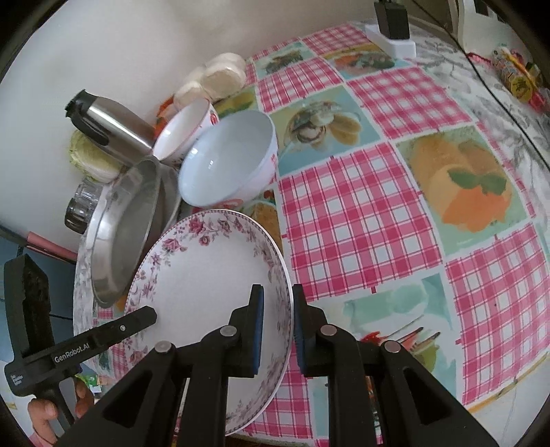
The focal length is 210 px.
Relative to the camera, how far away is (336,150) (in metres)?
0.191

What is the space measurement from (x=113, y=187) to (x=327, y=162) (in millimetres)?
640

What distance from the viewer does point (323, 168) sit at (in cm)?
19.1

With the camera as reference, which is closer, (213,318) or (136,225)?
(213,318)

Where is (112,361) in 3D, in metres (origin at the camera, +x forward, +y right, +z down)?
(0.263, -0.313, 0.243)

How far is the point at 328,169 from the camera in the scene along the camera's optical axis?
7.42 inches

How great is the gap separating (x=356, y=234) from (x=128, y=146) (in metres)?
0.518

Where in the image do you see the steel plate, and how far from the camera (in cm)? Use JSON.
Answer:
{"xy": [127, 234], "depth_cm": 28.9}

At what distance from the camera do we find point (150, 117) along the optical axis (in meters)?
0.497

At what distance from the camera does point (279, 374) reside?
0.303 feet

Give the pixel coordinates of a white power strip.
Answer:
[392, 41]

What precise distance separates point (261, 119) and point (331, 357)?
195mm

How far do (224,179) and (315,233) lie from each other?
11.1 centimetres

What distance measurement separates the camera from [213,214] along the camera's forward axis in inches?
6.66

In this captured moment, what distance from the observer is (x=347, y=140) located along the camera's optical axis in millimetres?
189

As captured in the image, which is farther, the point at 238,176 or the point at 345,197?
the point at 238,176

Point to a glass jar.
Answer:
(80, 206)

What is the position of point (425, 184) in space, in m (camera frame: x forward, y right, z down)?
(0.141, 0.129, -0.044)

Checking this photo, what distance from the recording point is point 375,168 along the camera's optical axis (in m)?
0.167

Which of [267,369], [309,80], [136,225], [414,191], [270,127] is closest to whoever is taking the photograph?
[267,369]
